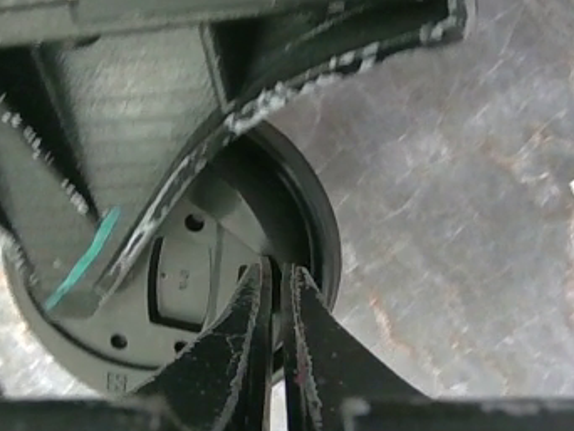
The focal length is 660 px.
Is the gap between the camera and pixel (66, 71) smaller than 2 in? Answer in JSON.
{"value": false}
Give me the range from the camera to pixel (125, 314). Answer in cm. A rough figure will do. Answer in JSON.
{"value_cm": 17}
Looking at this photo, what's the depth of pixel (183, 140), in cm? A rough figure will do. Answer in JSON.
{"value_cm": 11}
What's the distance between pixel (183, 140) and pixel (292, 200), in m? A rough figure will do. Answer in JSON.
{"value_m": 0.05}
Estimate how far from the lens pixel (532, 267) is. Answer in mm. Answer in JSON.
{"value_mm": 272}
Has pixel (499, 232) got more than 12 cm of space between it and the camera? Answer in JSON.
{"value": true}
